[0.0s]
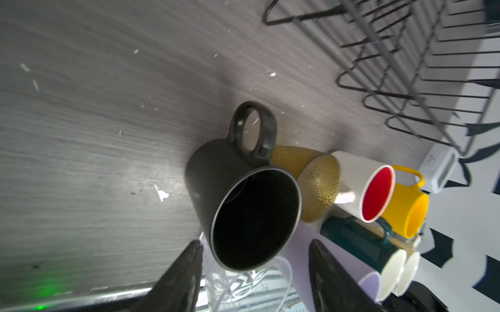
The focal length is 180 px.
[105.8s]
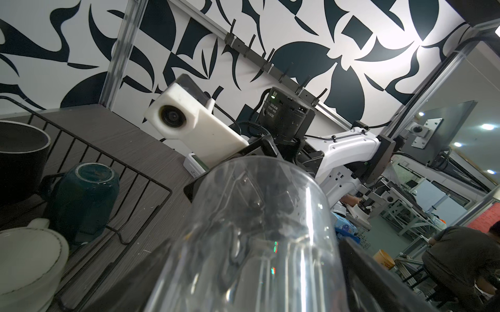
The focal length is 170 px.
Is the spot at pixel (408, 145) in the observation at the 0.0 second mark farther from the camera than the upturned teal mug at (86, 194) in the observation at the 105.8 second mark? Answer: yes
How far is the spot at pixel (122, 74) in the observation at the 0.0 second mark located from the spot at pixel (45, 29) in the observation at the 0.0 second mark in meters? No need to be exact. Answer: 0.05 m
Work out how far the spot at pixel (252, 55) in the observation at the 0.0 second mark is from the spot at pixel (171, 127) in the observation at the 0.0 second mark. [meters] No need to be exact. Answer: 0.11 m
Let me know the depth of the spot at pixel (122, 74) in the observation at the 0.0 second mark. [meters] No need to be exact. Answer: 0.15 m
